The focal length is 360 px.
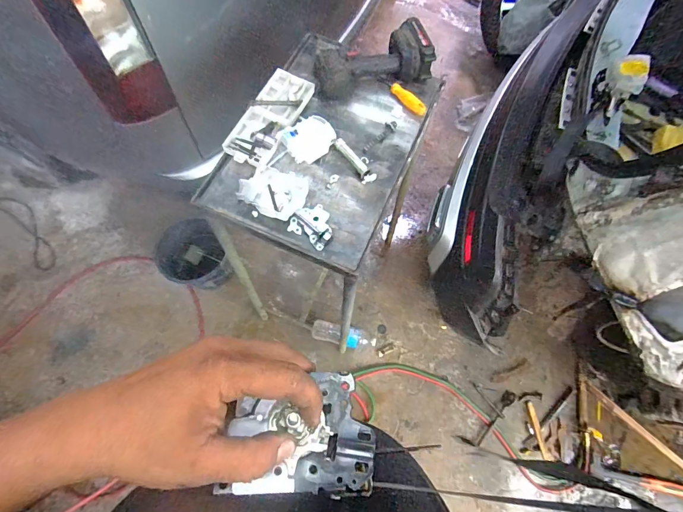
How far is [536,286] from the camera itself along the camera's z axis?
1418 mm

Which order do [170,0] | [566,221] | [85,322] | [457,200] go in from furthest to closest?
[85,322] > [457,200] > [566,221] > [170,0]

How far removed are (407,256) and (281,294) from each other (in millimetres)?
548

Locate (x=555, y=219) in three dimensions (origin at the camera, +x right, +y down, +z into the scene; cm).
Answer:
(60.0, -10.3, 101.5)

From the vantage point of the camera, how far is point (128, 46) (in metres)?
0.823

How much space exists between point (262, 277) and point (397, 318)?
553mm

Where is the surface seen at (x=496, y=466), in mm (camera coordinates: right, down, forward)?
(545, 739, 1269)

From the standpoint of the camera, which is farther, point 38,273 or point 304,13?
point 38,273

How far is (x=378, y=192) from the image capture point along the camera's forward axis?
664 millimetres

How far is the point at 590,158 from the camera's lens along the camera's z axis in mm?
868

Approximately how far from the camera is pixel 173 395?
0.217m

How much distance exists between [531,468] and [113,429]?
1.474 meters

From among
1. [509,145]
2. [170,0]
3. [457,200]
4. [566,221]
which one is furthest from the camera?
[457,200]

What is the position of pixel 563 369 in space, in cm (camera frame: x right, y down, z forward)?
(81.2, 41.3, 131.9)

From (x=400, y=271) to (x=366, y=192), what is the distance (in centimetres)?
88.6

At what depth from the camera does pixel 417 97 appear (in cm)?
72.9

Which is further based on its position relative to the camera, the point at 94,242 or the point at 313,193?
the point at 94,242

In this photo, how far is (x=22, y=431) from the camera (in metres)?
0.209

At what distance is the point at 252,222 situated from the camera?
645 millimetres

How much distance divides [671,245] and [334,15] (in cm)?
127.6

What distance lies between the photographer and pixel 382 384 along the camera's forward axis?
1.333 meters

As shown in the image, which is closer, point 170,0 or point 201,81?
point 170,0

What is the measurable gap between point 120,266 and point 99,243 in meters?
0.137
